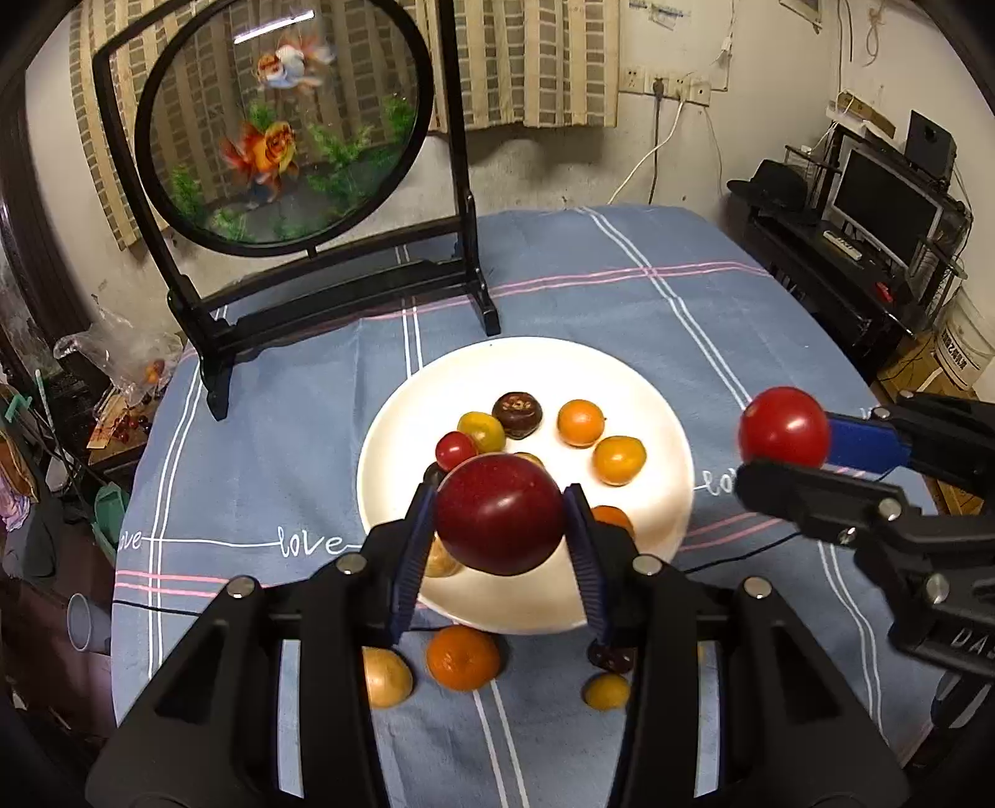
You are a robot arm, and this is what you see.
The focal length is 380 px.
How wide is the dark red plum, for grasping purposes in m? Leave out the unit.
0.037
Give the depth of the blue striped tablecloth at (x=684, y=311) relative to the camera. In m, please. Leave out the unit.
0.405
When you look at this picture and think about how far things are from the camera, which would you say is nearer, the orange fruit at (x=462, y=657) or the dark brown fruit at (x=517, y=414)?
orange fruit
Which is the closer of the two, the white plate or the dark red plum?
dark red plum
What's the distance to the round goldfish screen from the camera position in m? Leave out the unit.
0.243
